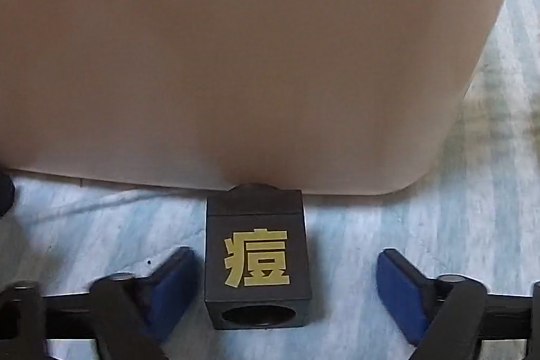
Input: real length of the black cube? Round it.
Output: approx. 5 cm
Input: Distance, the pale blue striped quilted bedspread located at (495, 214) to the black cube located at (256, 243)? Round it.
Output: approx. 10 cm
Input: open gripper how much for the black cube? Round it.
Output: approx. 3 cm
